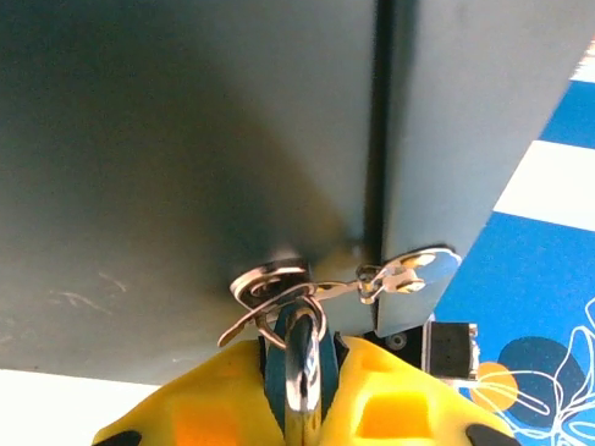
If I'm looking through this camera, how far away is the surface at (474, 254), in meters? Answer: 0.67 meters
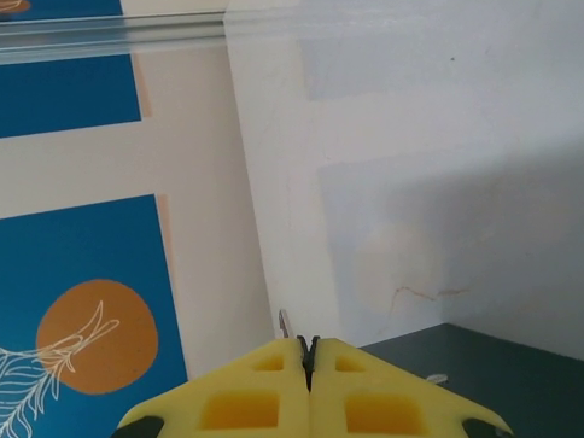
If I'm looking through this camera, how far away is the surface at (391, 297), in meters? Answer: 0.28 meters
